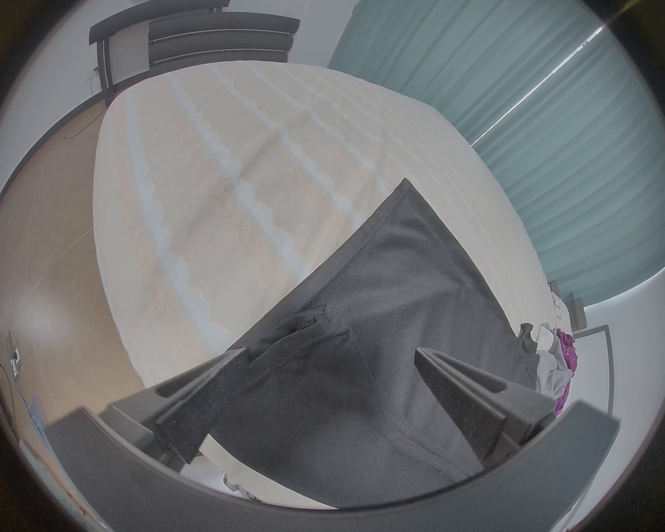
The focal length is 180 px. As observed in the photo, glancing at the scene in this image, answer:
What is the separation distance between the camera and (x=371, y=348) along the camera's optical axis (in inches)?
5.16

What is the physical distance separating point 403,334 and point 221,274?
0.15 m

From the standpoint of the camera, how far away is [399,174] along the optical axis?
0.783ft

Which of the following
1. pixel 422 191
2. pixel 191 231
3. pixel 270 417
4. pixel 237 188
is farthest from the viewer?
pixel 422 191

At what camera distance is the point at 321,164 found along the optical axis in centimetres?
18.2

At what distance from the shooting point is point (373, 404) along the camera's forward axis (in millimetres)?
116

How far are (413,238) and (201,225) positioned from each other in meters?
0.21

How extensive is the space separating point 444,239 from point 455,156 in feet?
1.53

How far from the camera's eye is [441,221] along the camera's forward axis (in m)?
0.23

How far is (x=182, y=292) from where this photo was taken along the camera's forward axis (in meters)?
0.10

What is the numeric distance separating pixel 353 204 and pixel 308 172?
0.06 meters

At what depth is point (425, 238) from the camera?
20.2cm

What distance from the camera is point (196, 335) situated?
0.312 feet

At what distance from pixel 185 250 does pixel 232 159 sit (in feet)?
0.32

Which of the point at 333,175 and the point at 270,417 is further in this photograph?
the point at 333,175

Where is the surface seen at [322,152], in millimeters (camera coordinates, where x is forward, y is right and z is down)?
(191, -11, -133)

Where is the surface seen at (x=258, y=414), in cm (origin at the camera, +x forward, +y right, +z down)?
(8.9, -4.7, 9.6)

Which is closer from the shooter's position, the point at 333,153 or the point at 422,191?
the point at 333,153

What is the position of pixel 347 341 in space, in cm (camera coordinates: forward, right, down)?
(12.7, 1.2, 5.7)

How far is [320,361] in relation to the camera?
11.6cm

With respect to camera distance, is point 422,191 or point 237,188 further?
point 422,191

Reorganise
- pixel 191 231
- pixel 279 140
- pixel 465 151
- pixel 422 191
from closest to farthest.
pixel 191 231 < pixel 279 140 < pixel 422 191 < pixel 465 151

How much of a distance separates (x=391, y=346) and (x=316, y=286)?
0.263 ft
